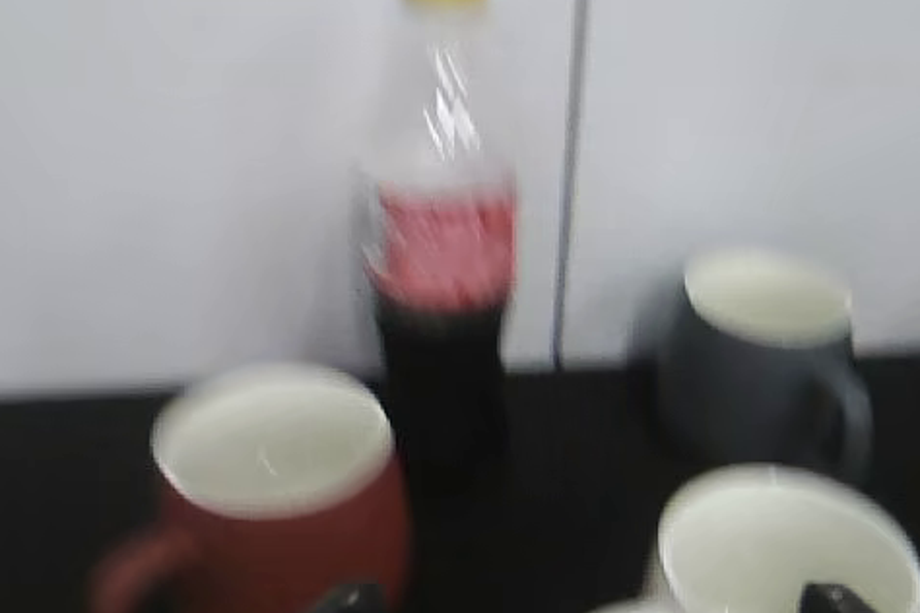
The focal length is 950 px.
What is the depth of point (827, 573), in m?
0.31
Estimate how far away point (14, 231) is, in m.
0.42
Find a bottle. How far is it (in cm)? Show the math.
Pixel: (441, 185)
Edges: (369, 225), (515, 225)
Size in pixels = 515 − 369 = 146 px
Physical size ≈ 5.5 cm
Distance = focal length × physical size ÷ size in pixels = 950 × 5.5 ÷ 146 = 35.8 cm
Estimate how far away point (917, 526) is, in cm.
42.7
